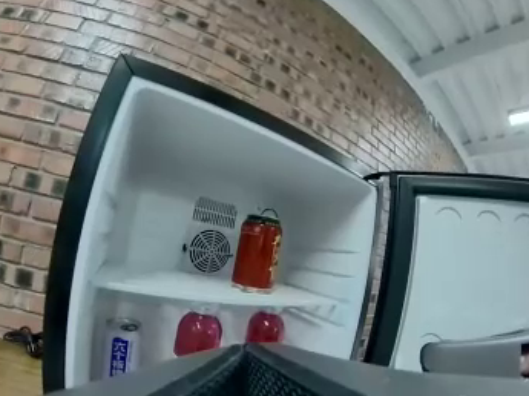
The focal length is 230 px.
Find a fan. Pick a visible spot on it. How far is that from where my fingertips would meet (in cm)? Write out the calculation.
Where the fingertips would meet: at (252, 333), depth ≈ 11.0 cm
Fan: at (210, 246), depth ≈ 43.9 cm
Ahead = object depth - fingertip depth = 43.9 - 11.0 = 32.9 cm
Right of the fingertips ≈ -5.8 cm
Down from the fingertips ≈ -1.7 cm
Distance = sqrt(ahead^2 + right^2 + down^2) = sqrt(32.9^2 + (-5.8)^2 + (-1.7)^2) = 33.5 cm
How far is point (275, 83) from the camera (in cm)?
76.9
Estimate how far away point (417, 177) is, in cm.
29.1
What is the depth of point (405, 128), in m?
1.284
